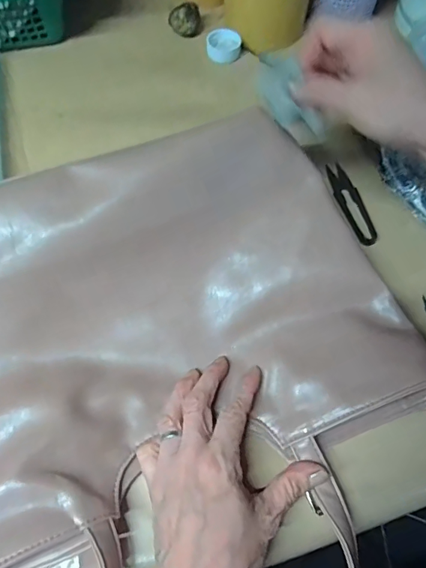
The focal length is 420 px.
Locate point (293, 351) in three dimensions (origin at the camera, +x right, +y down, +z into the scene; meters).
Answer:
(0.065, 0.054, 0.342)

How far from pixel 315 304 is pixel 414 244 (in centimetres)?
13.2

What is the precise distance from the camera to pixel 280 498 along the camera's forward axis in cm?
28.8

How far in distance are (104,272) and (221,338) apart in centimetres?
11.0

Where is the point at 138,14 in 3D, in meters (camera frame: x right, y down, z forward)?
(-0.097, -0.352, 0.554)

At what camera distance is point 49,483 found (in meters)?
0.28

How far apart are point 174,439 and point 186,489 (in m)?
0.04

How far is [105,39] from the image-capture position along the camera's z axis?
525mm

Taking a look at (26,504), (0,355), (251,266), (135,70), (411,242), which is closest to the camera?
(26,504)

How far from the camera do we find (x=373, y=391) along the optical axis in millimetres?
310

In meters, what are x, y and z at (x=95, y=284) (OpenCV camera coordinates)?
(-0.093, 0.001, 0.336)

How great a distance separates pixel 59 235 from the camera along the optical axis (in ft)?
1.05

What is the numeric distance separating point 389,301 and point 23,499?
1.002 ft

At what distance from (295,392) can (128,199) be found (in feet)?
0.66

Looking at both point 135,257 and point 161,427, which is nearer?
point 161,427

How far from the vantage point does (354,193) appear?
0.43m

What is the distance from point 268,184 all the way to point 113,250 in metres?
0.14

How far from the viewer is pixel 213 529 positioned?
0.26m

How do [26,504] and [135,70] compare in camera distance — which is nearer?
[26,504]

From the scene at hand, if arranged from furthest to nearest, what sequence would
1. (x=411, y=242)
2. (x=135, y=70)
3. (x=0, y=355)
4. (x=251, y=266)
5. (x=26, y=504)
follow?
(x=135, y=70) > (x=411, y=242) > (x=251, y=266) > (x=0, y=355) > (x=26, y=504)

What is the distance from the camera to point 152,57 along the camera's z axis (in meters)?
0.52

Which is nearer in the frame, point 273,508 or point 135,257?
point 273,508

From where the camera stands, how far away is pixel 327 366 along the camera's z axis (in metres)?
0.33
